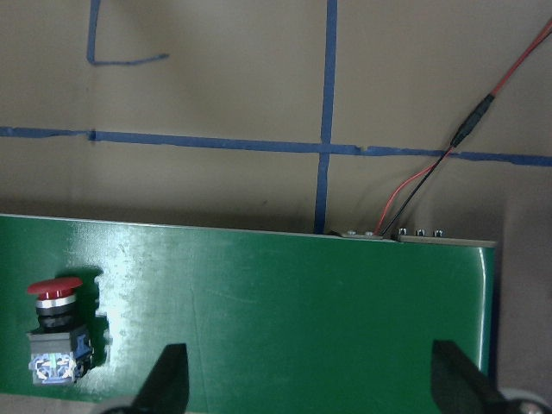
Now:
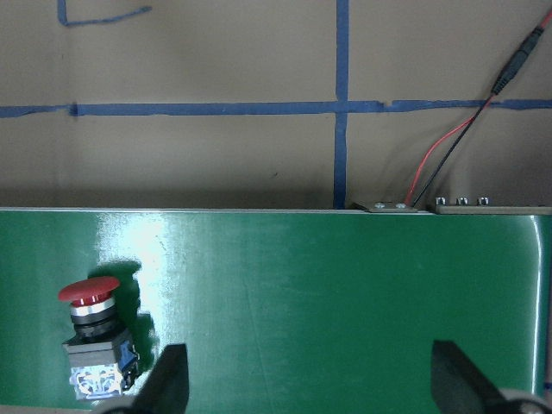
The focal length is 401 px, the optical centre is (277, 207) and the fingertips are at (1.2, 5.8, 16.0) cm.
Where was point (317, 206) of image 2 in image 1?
[298, 231]
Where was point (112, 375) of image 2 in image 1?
[67, 363]
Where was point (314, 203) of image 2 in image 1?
[296, 228]
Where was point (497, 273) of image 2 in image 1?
[448, 294]
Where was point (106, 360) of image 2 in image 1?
[63, 348]
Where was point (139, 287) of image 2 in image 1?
[99, 290]
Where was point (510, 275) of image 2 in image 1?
[459, 296]
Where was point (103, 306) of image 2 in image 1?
[65, 301]
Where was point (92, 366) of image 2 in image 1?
[50, 354]
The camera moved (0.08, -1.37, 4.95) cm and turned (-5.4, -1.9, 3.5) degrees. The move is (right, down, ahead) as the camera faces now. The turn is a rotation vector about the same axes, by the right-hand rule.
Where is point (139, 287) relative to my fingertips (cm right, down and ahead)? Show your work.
In image 1: (99, 290)
Lens distortion: small
With the camera's turn undone = (99, 290) rotated by (5.4, 1.9, -3.5) degrees = (121, 260)
Shift in y = 260 − 287 = -27 px
Pixels from centre = 260 − 207 = 53 px
Depth = (focal length × move down − pixels from centre × move ahead) ÷ shift = (401 × (-1.37) − 53 × 4.95) ÷ (-27) = (-549.37 − 262.35) ÷ (-27) = -811.72 ÷ (-27) = 30.1 cm
Right of the camera = (x − centre x) × depth ÷ focal length = (139 − 277) × 30.1 ÷ 401 = -10.4 cm
Down from the camera = (y − centre y) × depth ÷ focal length = (287 − 207) × 30.1 ÷ 401 = 6.0 cm
Offset = (right, down, depth) − fingertips = (-10.4, 6.0, 30.1) − (1.2, 5.8, 16.0) = (-11.6, 0.2, 14.1) cm
Between the fingers? no
